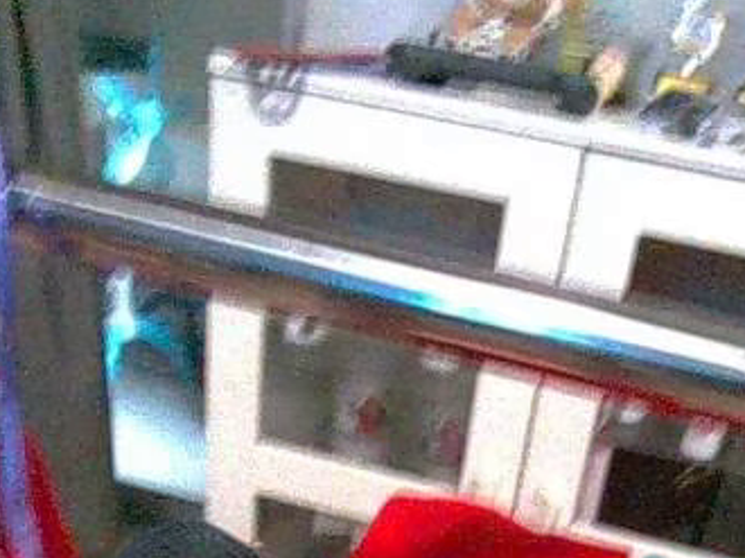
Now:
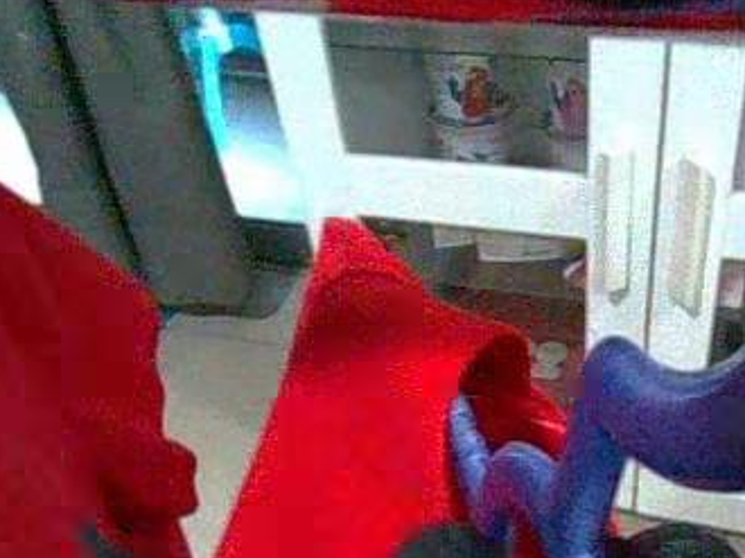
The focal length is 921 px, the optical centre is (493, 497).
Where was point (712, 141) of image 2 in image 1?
[559, 481]
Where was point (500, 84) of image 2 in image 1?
[388, 413]
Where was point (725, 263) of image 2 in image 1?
out of view
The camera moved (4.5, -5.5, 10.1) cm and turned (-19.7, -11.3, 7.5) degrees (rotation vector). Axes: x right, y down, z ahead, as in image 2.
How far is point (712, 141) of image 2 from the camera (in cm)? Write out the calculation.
In image 1: (559, 481)
Lens distortion: small
Corrected for the turn = (559, 481) rotated by (19.7, 11.3, -7.5) degrees = (734, 119)
Parallax in x = 734 − 712 = 22 px
Pixels from centre = 734 − 493 = 241 px
Depth = (focal length × move right − pixels from centre × move ahead) ÷ parallax = (921 × 4.5 − 241 × 10.1) ÷ 22 = (4144.5 − 2434.1) ÷ 22 = 1710.4 ÷ 22 = 77.7 cm
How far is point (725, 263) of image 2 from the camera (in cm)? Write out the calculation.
In image 1: out of view, so can't triangulate
Depth by eye ≈ 86.8 cm
